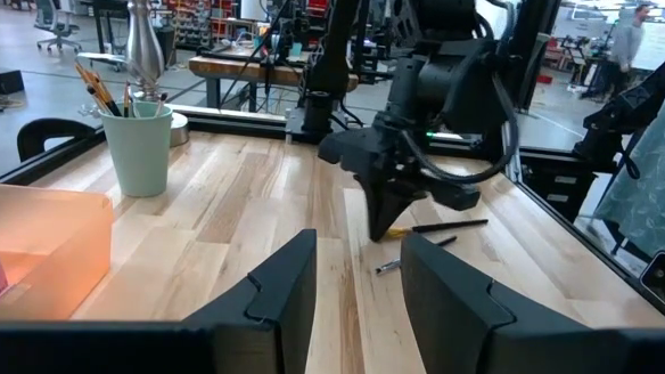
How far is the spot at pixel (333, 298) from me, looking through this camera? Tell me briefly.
The spot at pixel (333, 298) sits about 13.6 inches away.
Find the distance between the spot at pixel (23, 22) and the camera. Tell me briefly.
Somewhere near 192.8 inches.
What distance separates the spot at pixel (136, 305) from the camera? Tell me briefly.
It's about 12.2 inches away.
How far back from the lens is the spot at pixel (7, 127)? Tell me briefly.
It's about 115.3 inches away.
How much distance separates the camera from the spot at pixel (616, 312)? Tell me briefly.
I'd say 14.6 inches.
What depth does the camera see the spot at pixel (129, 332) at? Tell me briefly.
1.4 inches.
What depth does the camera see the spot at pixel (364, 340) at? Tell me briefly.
Looks like 12.0 inches.
